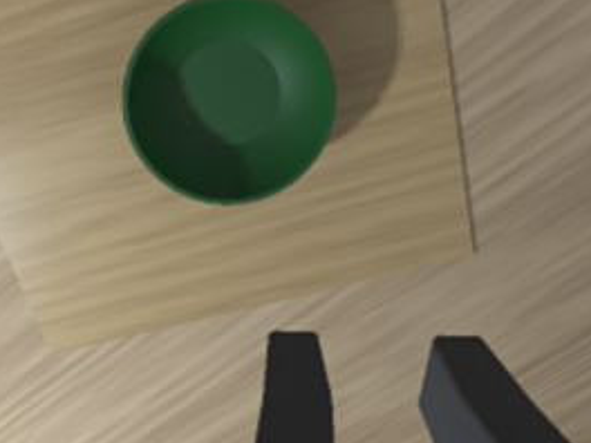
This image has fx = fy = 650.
What distance is there between the bowl at (229, 99) and pixel (527, 72)?
=> approx. 16 cm
What distance is there between pixel (292, 171) and pixel (339, 372)?
=> approx. 16 cm
Between pixel (339, 372) and the bowl at (229, 99), what's closest to the camera?
=> the bowl at (229, 99)
What's the depth to pixel (292, 171)?
=> approx. 35 cm
What depth does the camera see pixel (527, 72) at?
=> approx. 38 cm
Please report the distance between the lens and pixel (70, 287).
=> approx. 39 cm
What distance separates pixel (160, 368) from the camera?
=> approx. 43 cm
Estimate depth: pixel (45, 175).
=> approx. 36 cm
